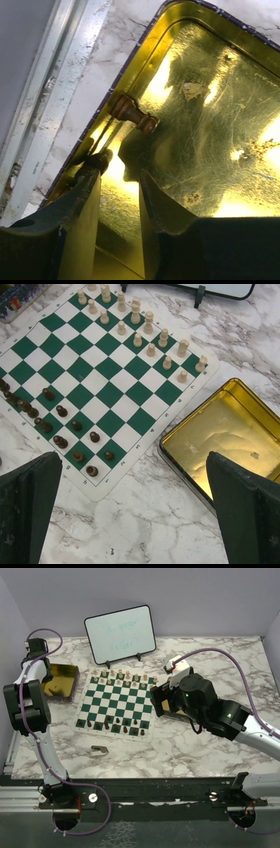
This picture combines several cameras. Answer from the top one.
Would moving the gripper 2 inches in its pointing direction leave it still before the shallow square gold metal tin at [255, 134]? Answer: No
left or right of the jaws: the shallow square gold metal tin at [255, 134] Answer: right
